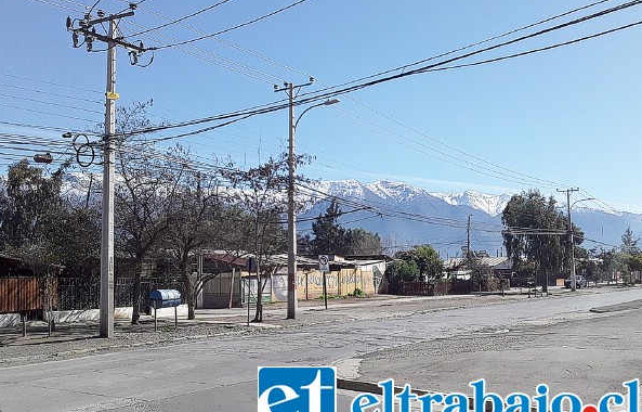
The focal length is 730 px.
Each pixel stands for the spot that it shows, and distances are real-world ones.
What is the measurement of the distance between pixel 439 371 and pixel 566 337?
8.22 metres

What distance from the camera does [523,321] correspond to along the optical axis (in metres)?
30.4

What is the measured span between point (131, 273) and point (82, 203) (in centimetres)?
337

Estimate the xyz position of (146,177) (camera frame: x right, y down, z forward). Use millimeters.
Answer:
(-6373, -1048, 26910)

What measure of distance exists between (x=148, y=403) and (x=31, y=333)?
15466mm

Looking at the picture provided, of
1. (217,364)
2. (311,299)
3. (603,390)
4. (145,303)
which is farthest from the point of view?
(311,299)

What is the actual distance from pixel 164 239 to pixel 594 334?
15.3 metres

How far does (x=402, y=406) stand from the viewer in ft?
36.1

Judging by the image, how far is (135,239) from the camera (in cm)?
2728

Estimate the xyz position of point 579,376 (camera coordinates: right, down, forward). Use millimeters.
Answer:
(4500, 2966, 12737)

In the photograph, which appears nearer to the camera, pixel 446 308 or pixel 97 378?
pixel 97 378

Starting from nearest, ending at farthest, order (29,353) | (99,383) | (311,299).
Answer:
1. (99,383)
2. (29,353)
3. (311,299)

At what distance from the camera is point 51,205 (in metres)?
30.1

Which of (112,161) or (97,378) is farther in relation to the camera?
(112,161)

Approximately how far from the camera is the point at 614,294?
63959 millimetres

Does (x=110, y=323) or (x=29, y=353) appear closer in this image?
(x=29, y=353)

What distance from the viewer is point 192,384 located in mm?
13353

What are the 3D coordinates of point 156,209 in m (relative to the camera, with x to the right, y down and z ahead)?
(-6.08, 0.14, 27.18)

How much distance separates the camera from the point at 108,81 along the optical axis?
2424cm

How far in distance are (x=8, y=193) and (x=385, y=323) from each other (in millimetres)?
31731

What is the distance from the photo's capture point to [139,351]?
2023 cm

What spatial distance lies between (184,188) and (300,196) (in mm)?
6812

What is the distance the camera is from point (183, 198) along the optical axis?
27.3 m
